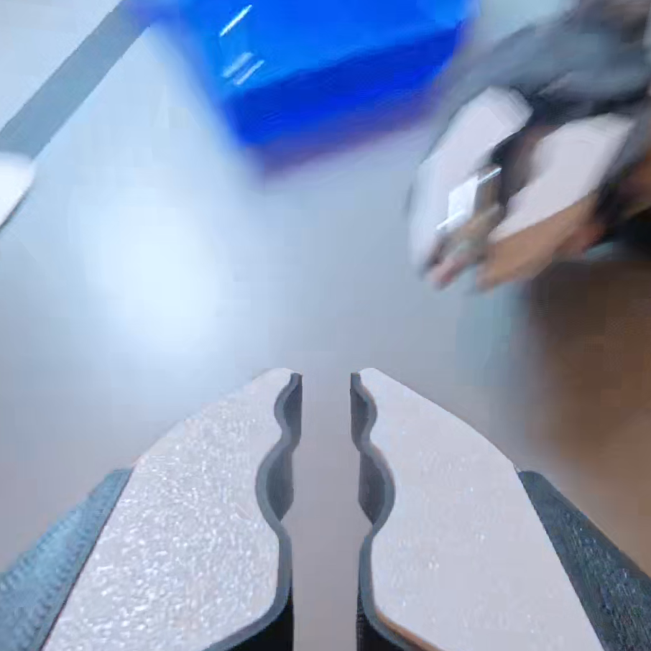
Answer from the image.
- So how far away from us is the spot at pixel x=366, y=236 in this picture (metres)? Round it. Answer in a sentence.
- That's 0.41 meters.
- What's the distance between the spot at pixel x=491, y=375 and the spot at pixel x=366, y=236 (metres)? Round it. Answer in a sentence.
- They're about 0.13 meters apart.
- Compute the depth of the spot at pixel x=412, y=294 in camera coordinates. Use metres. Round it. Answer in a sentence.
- It's about 0.37 meters away.
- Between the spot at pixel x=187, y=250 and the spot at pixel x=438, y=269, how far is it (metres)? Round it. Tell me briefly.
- 0.20 meters or so.
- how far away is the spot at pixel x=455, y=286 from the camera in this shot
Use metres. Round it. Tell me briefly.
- Around 0.38 meters.
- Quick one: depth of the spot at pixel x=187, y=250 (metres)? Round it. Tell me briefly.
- 0.40 meters from the camera.
